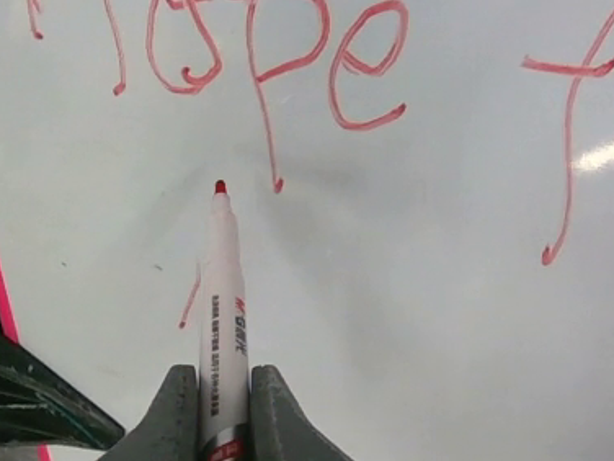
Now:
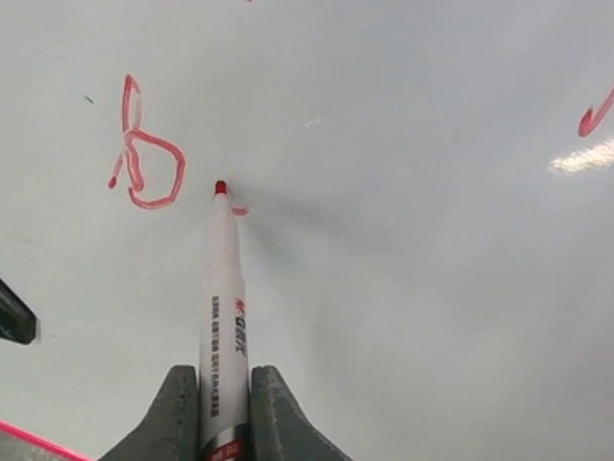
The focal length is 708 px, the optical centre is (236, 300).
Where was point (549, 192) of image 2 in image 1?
[528, 305]
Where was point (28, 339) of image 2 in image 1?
hidden
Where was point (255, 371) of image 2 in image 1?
on the gripper
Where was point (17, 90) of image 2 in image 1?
[100, 265]
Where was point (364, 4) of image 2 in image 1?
[364, 189]
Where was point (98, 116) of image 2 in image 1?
[167, 278]
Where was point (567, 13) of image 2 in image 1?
[516, 186]
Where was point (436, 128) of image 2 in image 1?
[433, 268]
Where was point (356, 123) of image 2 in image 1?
[371, 269]
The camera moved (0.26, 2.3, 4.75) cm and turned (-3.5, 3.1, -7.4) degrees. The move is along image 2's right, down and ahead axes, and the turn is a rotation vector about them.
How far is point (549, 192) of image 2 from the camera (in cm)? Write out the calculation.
In image 1: (528, 305)
Lens distortion: small
Corrected for the turn = (528, 305) rotated by (3.5, -3.1, 7.4) degrees = (484, 297)
Shift in y = 297 - 192 = 105 px
Pixels from centre = 297 - 300 = -3 px
Depth = (focal length × move down - pixels from centre × move ahead) / shift = (708 × 2.3 - (-3) × 4.75) / 105 = (1628.4 - (-14.25)) / 105 = 1642.65 / 105 = 15.6 cm
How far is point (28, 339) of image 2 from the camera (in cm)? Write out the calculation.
In image 1: hidden, so can't triangulate
Depth ≈ 25.4 cm
